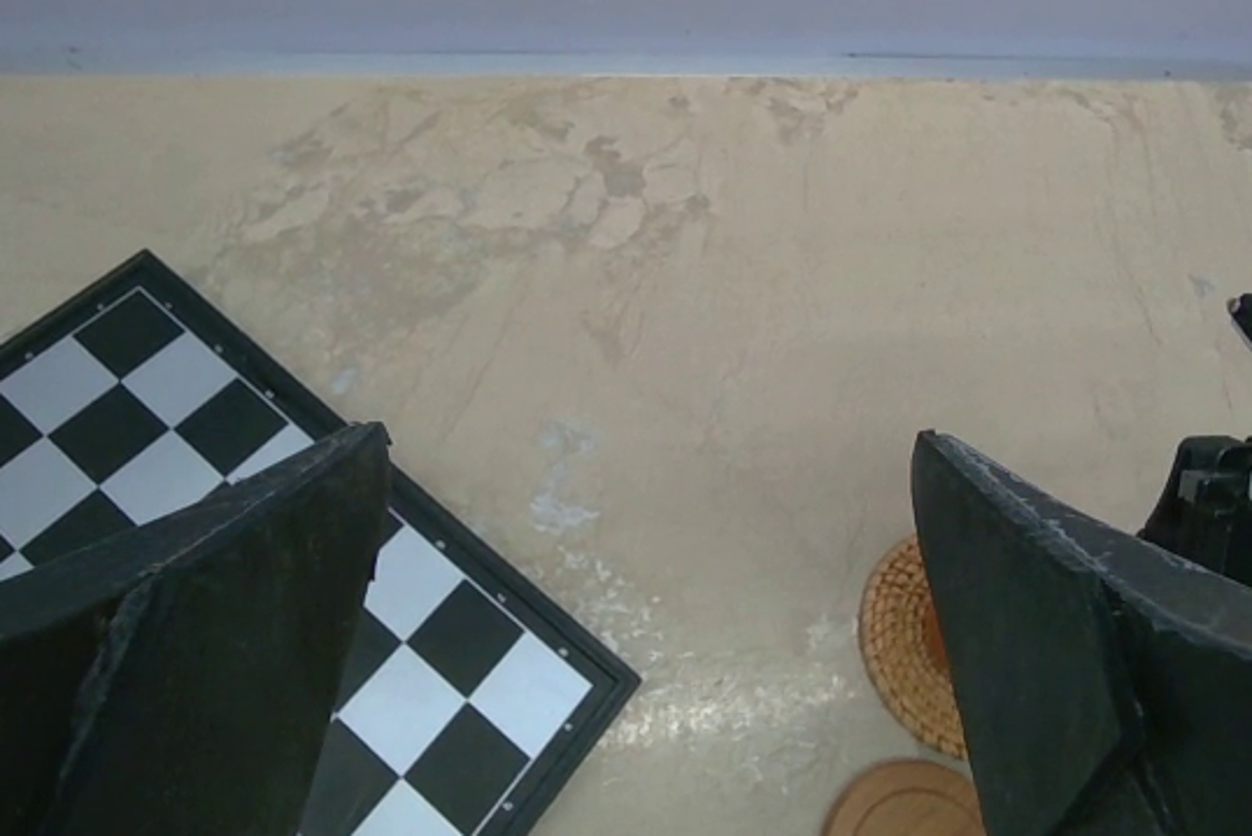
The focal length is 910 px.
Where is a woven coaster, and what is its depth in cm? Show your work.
Location: (904, 650)
Edges: (880, 563), (926, 743)
Size in the image = √((926 − 880)² + (743 − 563)²) = 186 px
Actual size ≈ 8.1 cm
Depth = focal length × actual size ÷ size in the image = 910 × 8.1 ÷ 186 = 39.6 cm
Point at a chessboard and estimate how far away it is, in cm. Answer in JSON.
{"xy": [133, 401], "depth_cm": 40.2}
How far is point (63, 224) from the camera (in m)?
0.463
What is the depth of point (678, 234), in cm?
52.8
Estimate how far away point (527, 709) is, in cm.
36.6
